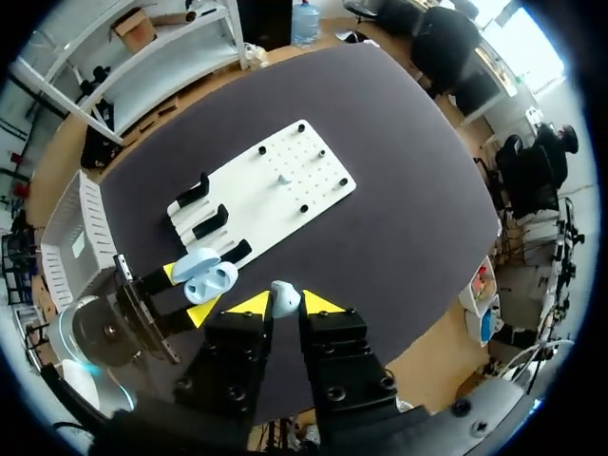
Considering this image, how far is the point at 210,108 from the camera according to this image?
0.340 meters

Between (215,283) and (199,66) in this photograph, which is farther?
(199,66)

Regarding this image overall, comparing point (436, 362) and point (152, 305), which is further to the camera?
point (436, 362)

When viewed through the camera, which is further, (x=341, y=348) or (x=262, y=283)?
(x=262, y=283)

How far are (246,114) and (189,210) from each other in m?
0.208

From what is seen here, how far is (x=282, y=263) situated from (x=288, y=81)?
0.368 meters

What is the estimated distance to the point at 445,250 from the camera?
0.323 metres

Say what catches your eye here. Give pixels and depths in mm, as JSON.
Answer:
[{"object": "pale earbud", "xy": [283, 294], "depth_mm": 105}]

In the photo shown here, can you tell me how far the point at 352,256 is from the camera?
316 millimetres

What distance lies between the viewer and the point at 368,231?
1.055ft

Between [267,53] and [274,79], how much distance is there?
1.370 m

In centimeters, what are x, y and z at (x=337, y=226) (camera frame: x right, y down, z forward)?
(7.3, 0.8, 32.0)

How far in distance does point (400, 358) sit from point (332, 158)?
129.5cm

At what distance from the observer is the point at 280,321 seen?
300 millimetres

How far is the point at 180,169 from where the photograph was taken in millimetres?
323

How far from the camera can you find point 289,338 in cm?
29.7

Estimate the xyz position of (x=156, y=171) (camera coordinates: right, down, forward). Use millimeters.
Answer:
(-268, -99, 321)

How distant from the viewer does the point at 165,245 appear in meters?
0.306
